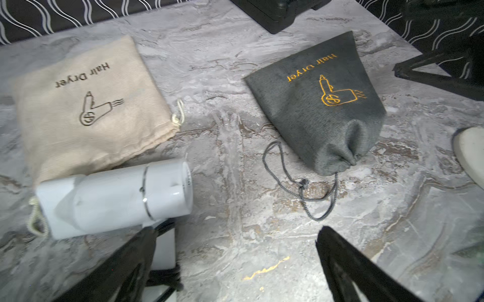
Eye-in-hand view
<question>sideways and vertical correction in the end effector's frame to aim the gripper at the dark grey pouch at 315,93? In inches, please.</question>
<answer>4.6 inches to the right / 1.4 inches up</answer>
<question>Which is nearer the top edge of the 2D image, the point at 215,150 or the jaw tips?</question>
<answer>The point at 215,150</answer>
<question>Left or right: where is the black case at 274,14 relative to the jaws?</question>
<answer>Right</answer>
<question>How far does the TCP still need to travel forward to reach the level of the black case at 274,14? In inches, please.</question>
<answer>15.0 inches</answer>
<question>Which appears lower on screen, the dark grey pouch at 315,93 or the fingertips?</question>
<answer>The fingertips</answer>
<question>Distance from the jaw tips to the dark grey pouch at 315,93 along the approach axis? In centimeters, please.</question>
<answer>19.7 centimeters</answer>
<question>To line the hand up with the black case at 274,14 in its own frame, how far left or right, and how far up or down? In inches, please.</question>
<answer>3.1 inches to the right / 6.1 inches up</answer>
